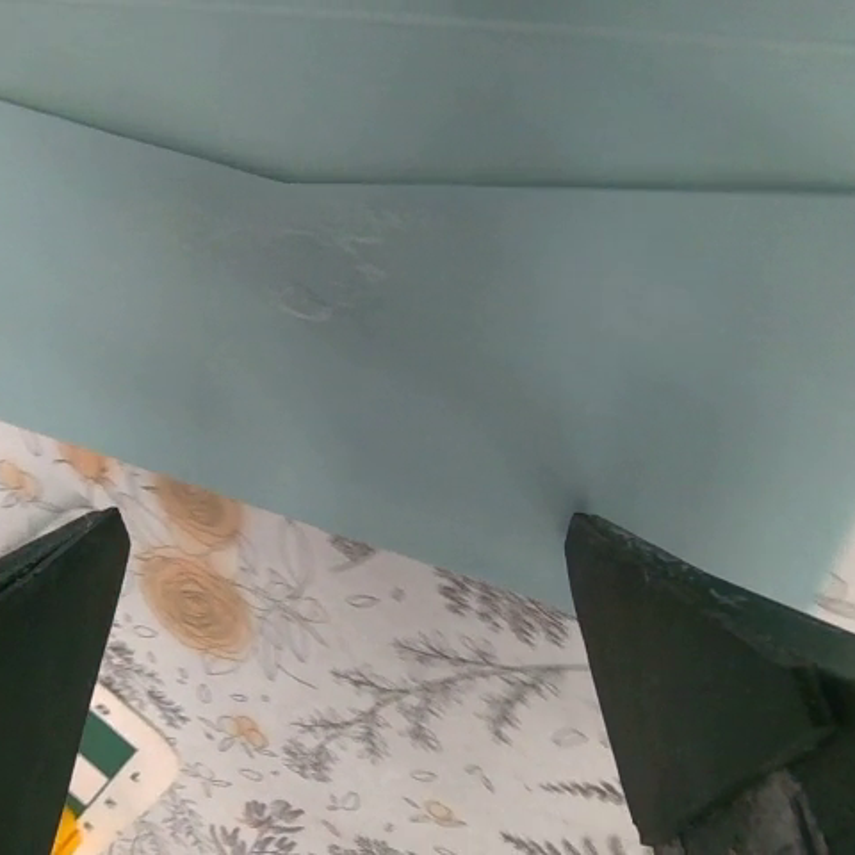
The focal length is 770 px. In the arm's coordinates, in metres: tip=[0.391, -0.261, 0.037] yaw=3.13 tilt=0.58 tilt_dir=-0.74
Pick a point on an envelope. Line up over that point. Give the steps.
Envelope: pixel (449, 268)
Spot straight below the gripper: (391, 471)
Error right in the image ≈ 0.011 m
Error up in the image ≈ 0.047 m
Image right, in the arm's axes = (cos(yaw), sin(yaw)) = (cos(3.13), sin(3.13)) = (-1.000, 0.012)
Image up, in the arm's axes = (-sin(yaw), cos(yaw)) = (-0.012, -1.000)
Move = error right × image right + error up × image up = 0.011 × (-1.000, 0.012) + 0.047 × (-0.012, -1.000) = (-0.012, -0.047) m
Goal = tip + move = (0.391, -0.261) + (-0.012, -0.047) = (0.379, -0.308) m
Distance to move = √((-0.012)² + (-0.047)²) = 0.049 m
Already lined up (within 0.02 m)? 0.049 ≥ 0.02, so no
